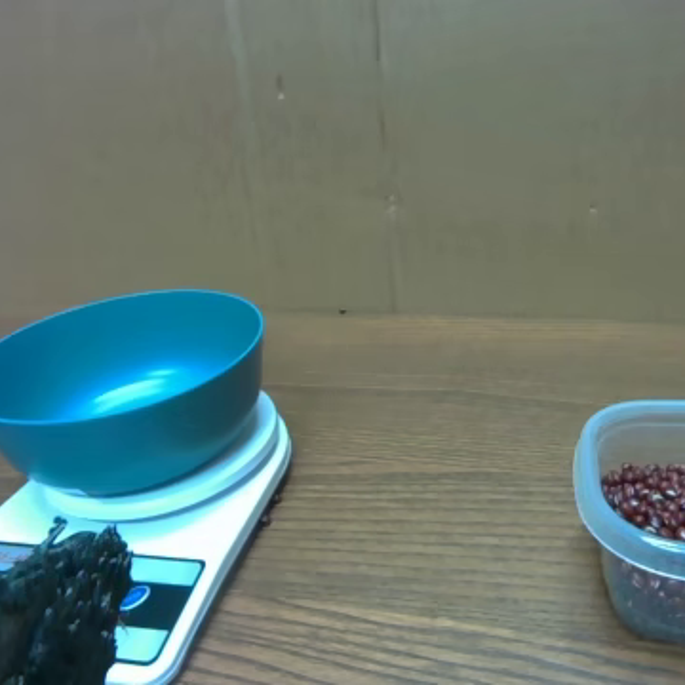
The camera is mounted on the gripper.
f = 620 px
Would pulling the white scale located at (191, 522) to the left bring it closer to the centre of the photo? no
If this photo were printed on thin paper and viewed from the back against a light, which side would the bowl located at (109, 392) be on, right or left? right
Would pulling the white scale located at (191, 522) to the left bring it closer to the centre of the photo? no
